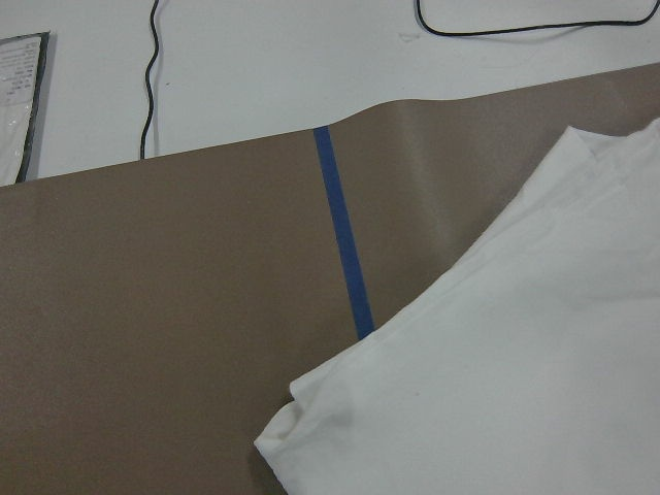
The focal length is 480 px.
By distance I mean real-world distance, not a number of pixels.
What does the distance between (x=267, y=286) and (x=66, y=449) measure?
135 millimetres

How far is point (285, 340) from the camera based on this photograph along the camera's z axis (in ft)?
0.878

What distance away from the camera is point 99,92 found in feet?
1.621

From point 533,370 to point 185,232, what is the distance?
216mm

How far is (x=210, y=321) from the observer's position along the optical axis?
275 mm

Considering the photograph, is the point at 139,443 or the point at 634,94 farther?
the point at 634,94

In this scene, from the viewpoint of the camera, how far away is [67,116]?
48.3cm

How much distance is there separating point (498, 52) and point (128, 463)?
478 millimetres

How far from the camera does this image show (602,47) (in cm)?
48.0

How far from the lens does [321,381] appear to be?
25.0 centimetres

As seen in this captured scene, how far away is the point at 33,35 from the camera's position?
0.525 metres

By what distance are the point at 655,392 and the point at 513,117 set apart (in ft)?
0.603

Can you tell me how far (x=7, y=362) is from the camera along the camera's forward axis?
0.272m

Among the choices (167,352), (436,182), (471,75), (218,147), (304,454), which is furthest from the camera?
(471,75)

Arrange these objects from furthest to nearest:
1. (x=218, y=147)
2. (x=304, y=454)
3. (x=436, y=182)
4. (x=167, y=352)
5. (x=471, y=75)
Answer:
(x=471, y=75)
(x=218, y=147)
(x=436, y=182)
(x=167, y=352)
(x=304, y=454)

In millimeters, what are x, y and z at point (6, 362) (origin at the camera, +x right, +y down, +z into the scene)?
(-185, 64, 272)

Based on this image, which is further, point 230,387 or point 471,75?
point 471,75

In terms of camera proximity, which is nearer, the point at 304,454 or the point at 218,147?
the point at 304,454

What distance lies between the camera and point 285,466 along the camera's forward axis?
0.241 meters

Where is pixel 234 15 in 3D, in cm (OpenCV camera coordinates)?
(-10.6, -25.8, 52.8)

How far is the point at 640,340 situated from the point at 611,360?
0.068ft

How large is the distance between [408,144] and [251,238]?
0.120m

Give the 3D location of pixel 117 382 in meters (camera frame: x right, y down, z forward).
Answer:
(-0.118, 0.073, 0.264)
